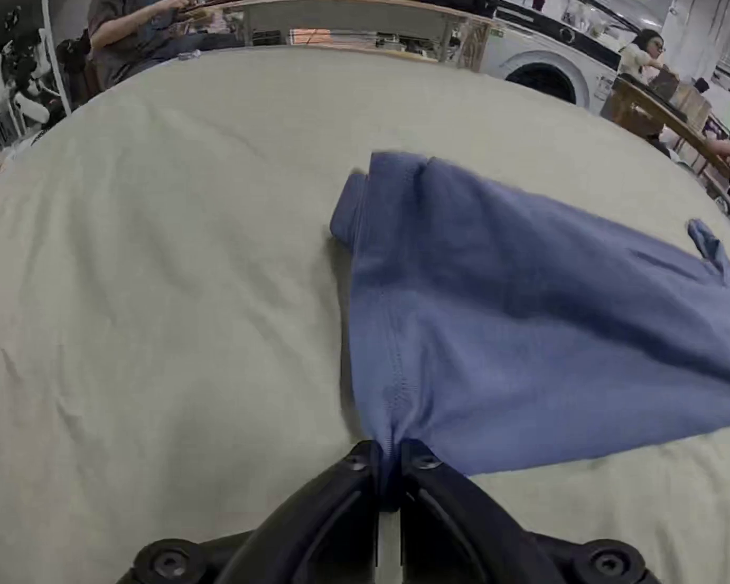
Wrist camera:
Depth comparison of pixel (x=324, y=342) and pixel (x=607, y=204): the farther is pixel (x=607, y=204).
The estimated depth of pixel (x=336, y=479) from the camera is 7.8 cm.
Pixel (x=387, y=297) has a depth from the camera of 15.5 cm.
Pixel (x=392, y=211) is at a depth of 16.2 cm.
Pixel (x=180, y=123) sits 27.9 cm from the camera.
The estimated depth of pixel (x=183, y=112) from the camera is 30.3 cm.
